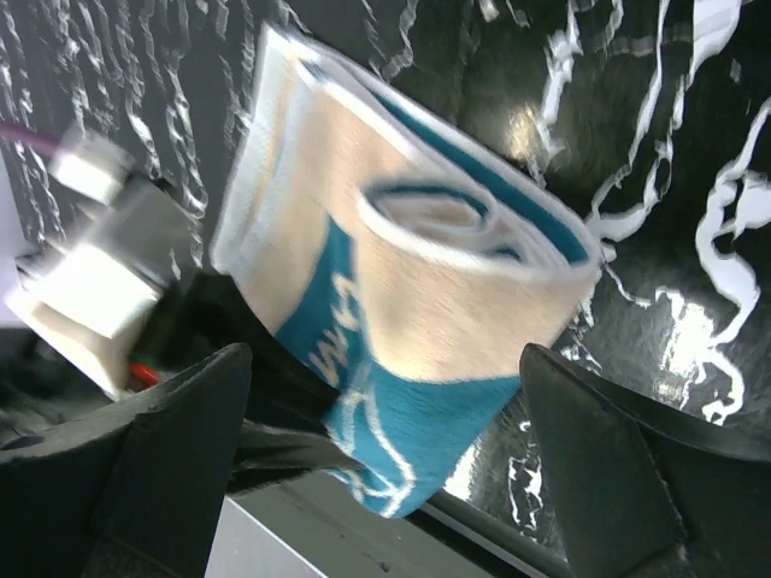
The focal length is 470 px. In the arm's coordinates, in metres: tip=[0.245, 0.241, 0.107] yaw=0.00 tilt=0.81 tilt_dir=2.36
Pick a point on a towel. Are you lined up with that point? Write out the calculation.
Towel: at (422, 319)
Spot straight below the gripper: (430, 328)
Offset right in the image ≈ -0.003 m
Offset up in the image ≈ 0.003 m
Image right, in the arm's axes = (cos(yaw), sin(yaw)) = (cos(0.00), sin(0.00)) = (1.000, 0.000)
Image up, in the arm's axes = (-sin(yaw), cos(yaw)) = (0.000, 1.000)
Move = offset right × image right + offset up × image up = -0.003 × (1.000, 0.000) + 0.003 × (0.000, 1.000) = (-0.003, 0.003) m
Goal = tip + move = (0.245, 0.241) + (-0.003, 0.003) = (0.242, 0.244) m
Length of the move = √((-0.003)² + 0.003²) = 0.004 m
Lined up (within 0.02 m)? 0.004 < 0.02, so yes
